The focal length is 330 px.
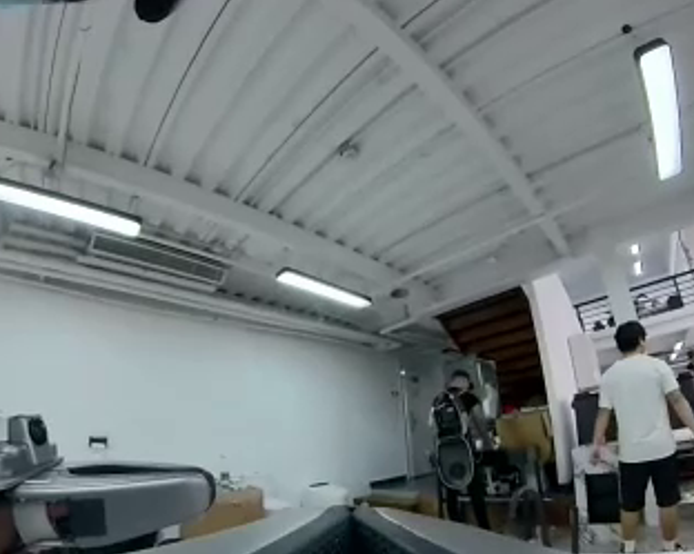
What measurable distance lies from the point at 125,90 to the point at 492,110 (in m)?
2.11

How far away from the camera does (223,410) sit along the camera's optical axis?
11.094 ft

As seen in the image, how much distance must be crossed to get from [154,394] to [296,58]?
10.245ft

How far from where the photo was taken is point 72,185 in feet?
6.98

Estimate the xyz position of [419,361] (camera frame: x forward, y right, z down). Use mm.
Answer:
(5369, 1202, 1383)

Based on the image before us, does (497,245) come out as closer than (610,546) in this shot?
No

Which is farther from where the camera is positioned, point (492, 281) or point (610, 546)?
point (492, 281)

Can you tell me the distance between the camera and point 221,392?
3.45 m

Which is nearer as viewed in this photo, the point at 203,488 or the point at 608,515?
the point at 203,488

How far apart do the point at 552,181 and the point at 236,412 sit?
3806 millimetres

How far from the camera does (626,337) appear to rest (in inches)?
73.65

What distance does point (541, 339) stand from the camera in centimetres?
325.3

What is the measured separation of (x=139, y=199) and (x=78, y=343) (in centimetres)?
157.3

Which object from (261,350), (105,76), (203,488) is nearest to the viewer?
(203,488)

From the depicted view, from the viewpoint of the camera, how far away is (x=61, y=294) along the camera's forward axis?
275.3cm

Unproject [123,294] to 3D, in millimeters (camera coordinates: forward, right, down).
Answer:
(3107, -2280, 116)

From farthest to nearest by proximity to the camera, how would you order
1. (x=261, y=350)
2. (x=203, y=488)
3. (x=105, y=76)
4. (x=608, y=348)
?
(x=608, y=348), (x=261, y=350), (x=105, y=76), (x=203, y=488)

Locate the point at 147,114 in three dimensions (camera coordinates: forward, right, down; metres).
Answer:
(1.800, -1.164, -0.995)

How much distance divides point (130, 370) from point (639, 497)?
4.37 meters

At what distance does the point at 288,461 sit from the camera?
11.786 feet

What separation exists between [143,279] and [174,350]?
855mm

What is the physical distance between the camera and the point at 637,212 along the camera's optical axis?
2.63 meters

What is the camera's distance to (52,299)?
267.7 cm
